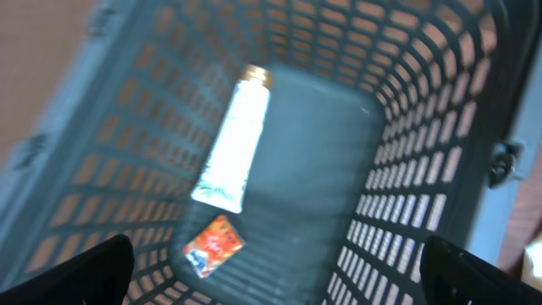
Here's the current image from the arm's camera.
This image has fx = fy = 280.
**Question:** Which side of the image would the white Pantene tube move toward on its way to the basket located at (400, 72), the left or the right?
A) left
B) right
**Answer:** B)

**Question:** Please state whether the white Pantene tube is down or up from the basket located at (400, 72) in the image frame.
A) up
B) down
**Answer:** B)

